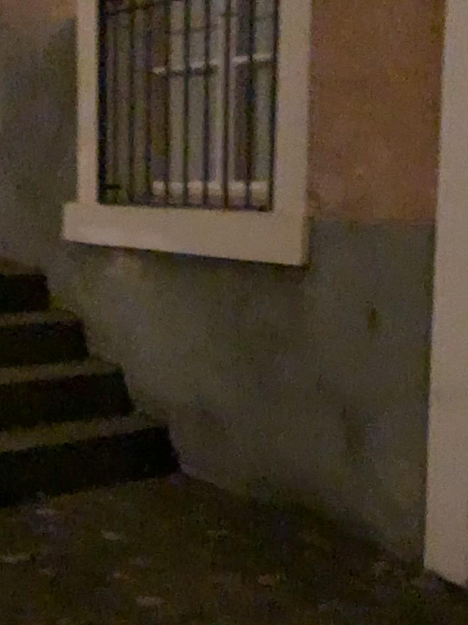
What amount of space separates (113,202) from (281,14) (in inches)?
48.7

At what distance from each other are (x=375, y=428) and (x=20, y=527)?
106 centimetres

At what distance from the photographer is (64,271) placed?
4229 mm

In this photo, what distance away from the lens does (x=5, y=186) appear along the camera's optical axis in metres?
4.51

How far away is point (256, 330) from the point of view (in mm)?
3312

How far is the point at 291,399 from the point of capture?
3208 mm

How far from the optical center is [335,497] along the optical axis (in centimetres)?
308

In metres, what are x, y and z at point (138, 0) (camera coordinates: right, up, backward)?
(-0.36, 1.19, -3.99)

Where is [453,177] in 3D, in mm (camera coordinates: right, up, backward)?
(549, 337, -2632)

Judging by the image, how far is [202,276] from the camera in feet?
11.5

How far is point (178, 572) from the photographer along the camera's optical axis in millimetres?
2740

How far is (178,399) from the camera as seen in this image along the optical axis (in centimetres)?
368

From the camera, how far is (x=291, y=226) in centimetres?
313

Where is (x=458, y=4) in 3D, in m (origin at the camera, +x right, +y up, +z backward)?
(0.55, 0.75, -2.58)
